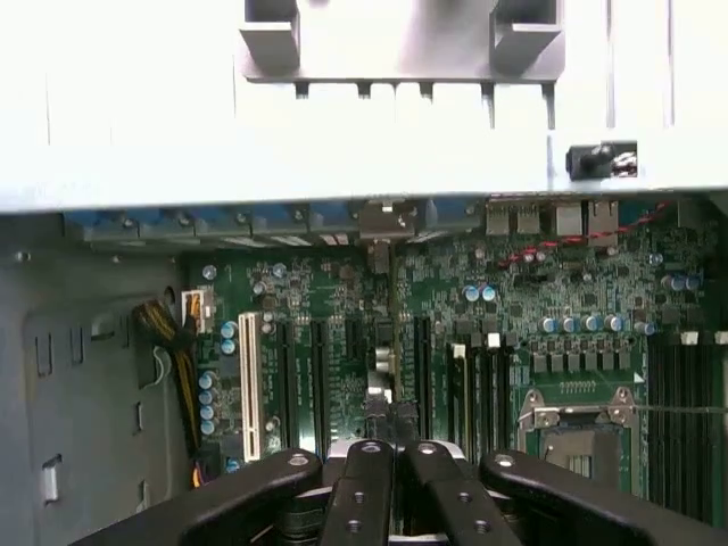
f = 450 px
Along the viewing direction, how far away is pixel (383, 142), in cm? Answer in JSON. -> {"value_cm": 11.8}
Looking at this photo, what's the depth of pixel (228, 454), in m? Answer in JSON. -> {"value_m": 0.265}
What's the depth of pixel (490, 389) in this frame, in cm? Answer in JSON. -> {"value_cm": 26.8}
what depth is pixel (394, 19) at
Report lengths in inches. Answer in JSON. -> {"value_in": 11.1}
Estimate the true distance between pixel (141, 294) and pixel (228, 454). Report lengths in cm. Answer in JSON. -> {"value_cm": 11.2}
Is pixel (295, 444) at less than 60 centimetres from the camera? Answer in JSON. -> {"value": true}
